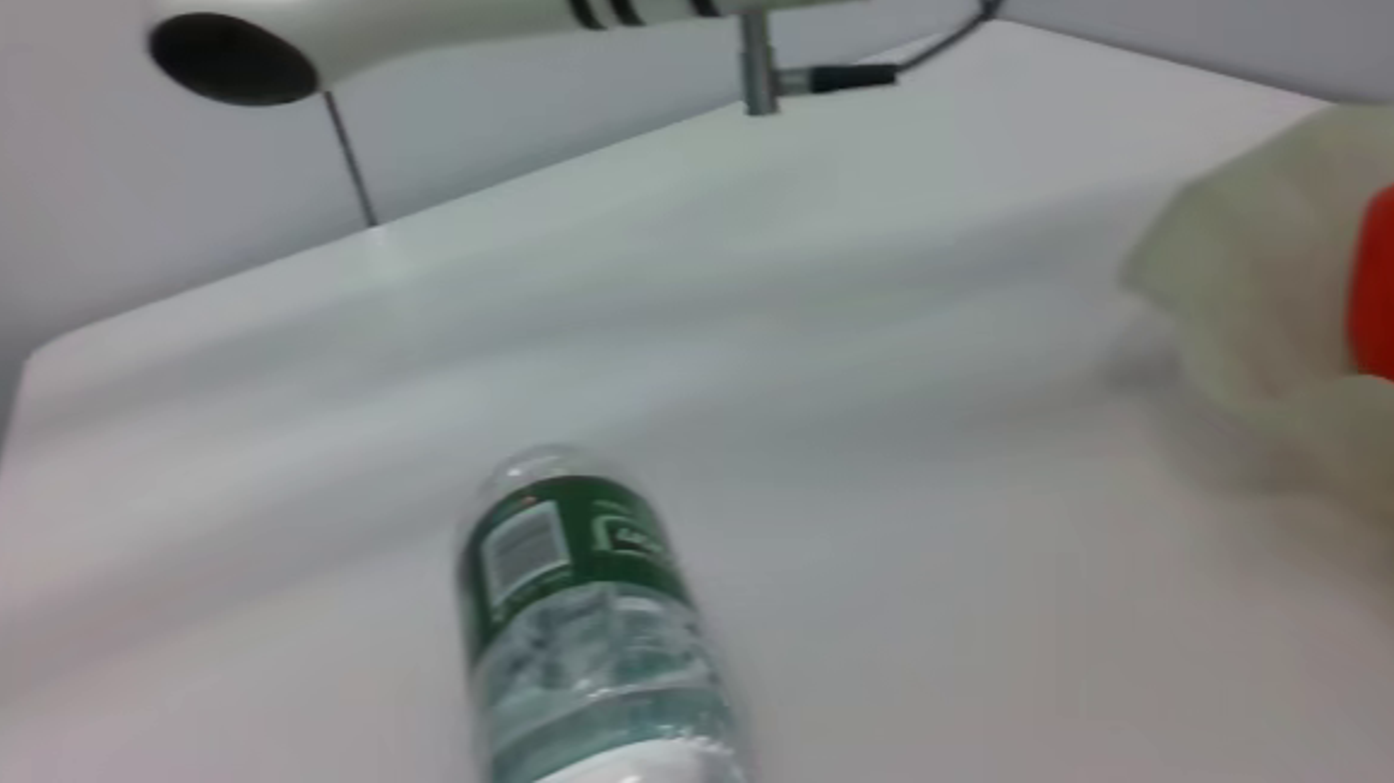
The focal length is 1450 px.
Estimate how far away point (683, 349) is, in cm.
58.9
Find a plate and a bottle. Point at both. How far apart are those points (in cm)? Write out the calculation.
Plate: pixel (1260, 267), depth ≈ 45.8 cm
Bottle: pixel (587, 628), depth ≈ 33.3 cm
Difference in the image plane ≈ 21.8 cm
Depth difference = 45.8 - 33.3 = 12.5 cm
Distance = √(difference in the image plane² + depth difference²) = √(21.8² + 12.5²) = 25.1 cm
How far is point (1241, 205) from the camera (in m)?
0.47
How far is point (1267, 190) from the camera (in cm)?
47.1
